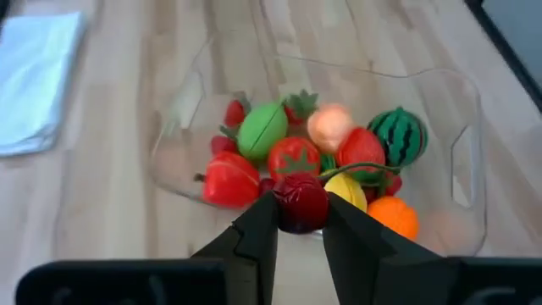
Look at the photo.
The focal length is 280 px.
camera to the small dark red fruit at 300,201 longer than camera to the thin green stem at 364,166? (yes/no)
No.
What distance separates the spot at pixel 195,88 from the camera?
372 mm.
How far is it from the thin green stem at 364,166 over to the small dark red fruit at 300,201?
193 mm.
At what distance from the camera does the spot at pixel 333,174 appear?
271 mm.
